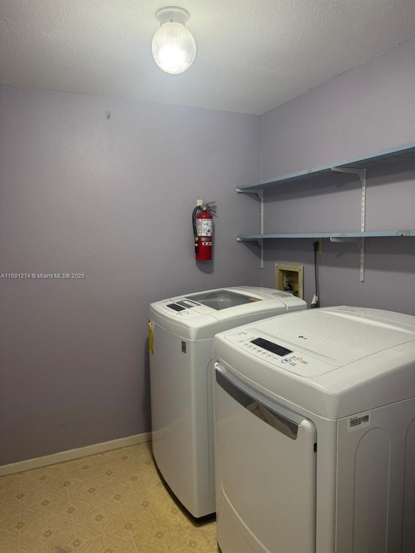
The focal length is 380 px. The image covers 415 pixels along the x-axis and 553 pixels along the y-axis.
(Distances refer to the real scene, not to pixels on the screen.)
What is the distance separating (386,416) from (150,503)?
1536 mm

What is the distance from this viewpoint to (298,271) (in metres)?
2.53

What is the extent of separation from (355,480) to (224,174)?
7.09 feet

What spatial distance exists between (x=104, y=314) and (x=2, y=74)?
1.48m

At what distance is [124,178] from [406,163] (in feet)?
5.36

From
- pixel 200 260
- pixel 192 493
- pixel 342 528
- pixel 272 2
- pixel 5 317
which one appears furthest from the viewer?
pixel 200 260

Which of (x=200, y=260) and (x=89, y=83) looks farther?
(x=200, y=260)

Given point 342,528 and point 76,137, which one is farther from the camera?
point 76,137

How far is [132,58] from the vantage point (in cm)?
189

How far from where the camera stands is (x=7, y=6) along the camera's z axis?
57.2 inches

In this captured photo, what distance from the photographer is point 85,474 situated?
2.33 m

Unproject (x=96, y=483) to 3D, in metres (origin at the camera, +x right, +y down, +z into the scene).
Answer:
(-0.66, 1.23, 2.25)

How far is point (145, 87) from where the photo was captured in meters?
2.26

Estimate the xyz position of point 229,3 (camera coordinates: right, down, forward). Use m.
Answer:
(0.09, -1.06, 1.46)

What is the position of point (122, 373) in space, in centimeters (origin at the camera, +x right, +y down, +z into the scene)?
(-58, 66, 257)

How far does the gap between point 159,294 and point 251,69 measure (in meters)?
1.48

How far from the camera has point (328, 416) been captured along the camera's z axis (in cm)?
100

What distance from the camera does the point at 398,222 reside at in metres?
1.86

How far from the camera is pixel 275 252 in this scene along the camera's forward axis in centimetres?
278

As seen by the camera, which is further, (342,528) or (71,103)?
(71,103)

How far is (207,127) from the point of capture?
2.66 m

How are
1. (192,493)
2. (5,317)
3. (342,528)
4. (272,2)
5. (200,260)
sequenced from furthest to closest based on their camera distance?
(200,260)
(5,317)
(192,493)
(272,2)
(342,528)

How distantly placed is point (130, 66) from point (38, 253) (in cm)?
119
